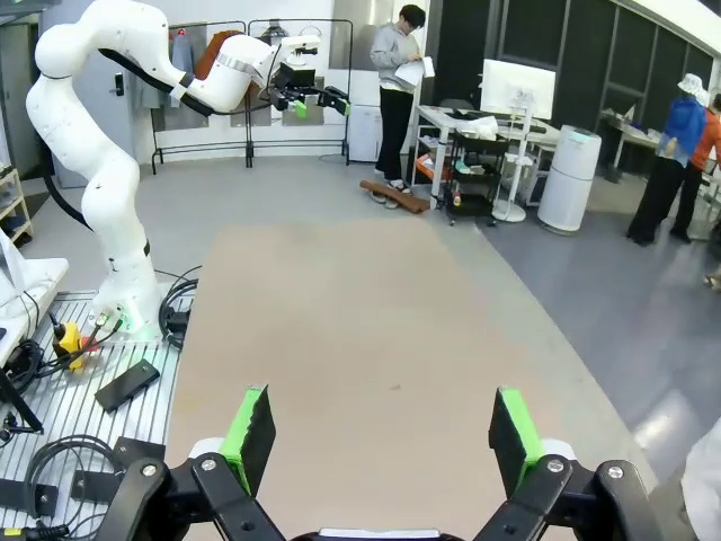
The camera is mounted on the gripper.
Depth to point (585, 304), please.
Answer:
roughly 238 cm
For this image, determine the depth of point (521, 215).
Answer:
roughly 328 cm
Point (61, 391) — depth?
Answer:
roughly 71 cm
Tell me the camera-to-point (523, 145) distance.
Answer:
roughly 299 cm
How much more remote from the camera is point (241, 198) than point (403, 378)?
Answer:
roughly 255 cm
